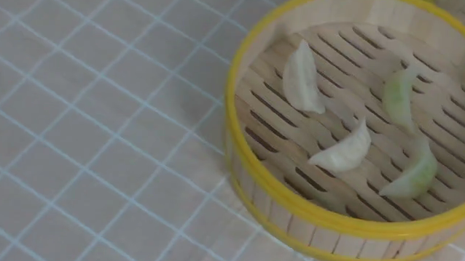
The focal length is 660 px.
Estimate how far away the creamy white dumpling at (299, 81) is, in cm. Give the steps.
Actual size ≈ 4.8 cm
Endpoints: (293, 52), (306, 111)
Size in the image = sqrt((306 - 293)^2 + (111 - 52)^2) = 60 px
Depth = focal length * actual size / size in the image = 660 * 4.8 / 60 = 52.8 cm
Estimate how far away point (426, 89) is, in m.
0.552
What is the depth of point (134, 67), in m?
0.587
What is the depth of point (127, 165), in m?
0.544
